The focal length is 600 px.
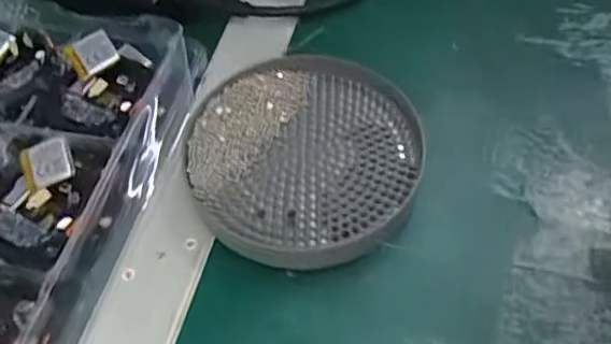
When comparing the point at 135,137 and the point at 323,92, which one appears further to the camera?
the point at 323,92

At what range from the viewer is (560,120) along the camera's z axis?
308 millimetres

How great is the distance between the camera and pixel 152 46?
334mm

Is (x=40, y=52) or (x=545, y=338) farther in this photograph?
(x=40, y=52)

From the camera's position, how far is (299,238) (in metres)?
0.271

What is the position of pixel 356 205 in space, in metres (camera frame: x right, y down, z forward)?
(0.024, 0.016, 0.280)

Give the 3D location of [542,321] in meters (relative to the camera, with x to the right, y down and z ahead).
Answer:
(0.099, 0.062, 0.251)

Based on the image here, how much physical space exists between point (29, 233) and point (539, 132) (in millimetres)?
246

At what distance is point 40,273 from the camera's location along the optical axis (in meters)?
0.257

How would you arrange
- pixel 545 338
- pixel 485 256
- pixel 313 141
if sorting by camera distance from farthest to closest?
pixel 313 141 → pixel 485 256 → pixel 545 338

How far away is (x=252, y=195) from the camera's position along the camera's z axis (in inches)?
11.22

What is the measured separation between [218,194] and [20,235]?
0.088m

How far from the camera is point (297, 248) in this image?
0.881 feet

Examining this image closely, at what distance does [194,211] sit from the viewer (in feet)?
0.922

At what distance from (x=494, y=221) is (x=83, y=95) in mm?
214

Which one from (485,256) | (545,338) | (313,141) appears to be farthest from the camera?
(313,141)

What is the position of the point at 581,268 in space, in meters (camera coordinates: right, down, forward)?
(0.121, 0.042, 0.264)

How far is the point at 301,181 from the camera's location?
0.288 metres

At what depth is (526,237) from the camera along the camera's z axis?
27.4cm

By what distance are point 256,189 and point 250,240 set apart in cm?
2.8

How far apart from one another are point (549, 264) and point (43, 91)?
261 millimetres

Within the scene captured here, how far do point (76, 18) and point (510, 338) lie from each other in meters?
0.284

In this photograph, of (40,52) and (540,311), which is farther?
(40,52)
